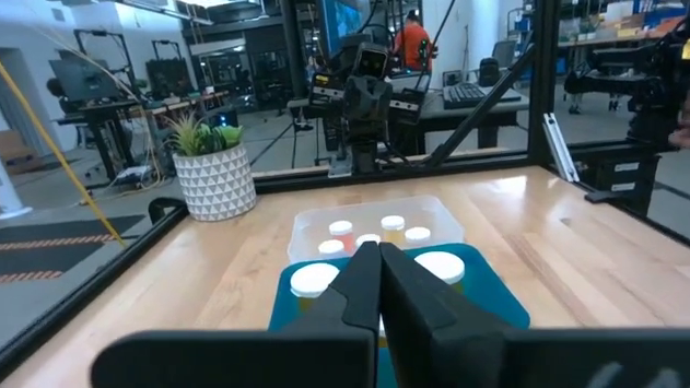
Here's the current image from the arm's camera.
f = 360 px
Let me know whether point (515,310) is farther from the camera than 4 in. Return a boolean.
true
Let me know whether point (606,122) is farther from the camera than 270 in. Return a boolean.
false
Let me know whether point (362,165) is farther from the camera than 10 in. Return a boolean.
true
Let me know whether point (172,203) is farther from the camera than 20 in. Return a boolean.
true
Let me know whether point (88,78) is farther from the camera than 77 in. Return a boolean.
true
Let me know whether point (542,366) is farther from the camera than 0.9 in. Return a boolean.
true
